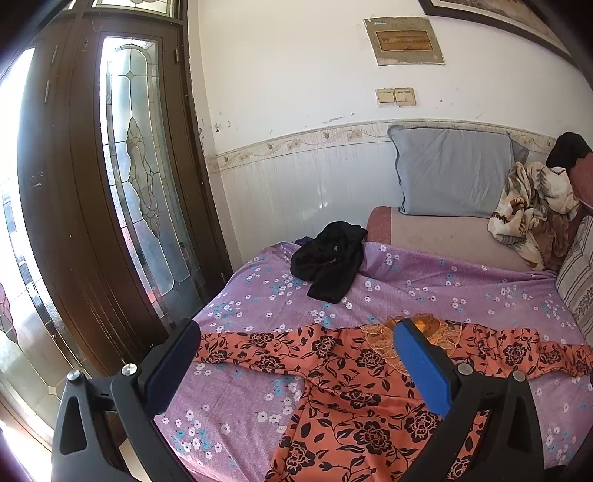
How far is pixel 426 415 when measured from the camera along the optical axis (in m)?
0.295

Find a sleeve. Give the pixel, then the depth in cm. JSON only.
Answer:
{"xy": [252, 347], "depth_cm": 56.6}

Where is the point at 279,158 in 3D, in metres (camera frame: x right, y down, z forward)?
(-0.080, -0.490, 1.080)

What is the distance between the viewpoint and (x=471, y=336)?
44.0 cm

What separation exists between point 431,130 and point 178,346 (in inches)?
39.24

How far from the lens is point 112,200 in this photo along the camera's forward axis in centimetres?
68.3

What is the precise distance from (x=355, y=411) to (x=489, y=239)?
0.730 metres

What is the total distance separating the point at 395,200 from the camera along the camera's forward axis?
945mm

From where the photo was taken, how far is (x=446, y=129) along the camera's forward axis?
65.5 cm

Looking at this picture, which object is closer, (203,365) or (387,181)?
(203,365)

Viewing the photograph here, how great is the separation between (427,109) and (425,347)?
3.459 ft

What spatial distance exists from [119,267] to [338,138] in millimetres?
1109

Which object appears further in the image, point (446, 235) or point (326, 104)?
point (326, 104)

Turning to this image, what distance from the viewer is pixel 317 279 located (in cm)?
76.5

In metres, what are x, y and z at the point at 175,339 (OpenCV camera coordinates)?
(-0.052, 0.037, 0.084)

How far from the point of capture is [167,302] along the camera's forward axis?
98.0 centimetres

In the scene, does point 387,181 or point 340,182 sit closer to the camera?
point 387,181

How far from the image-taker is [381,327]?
54.6 cm
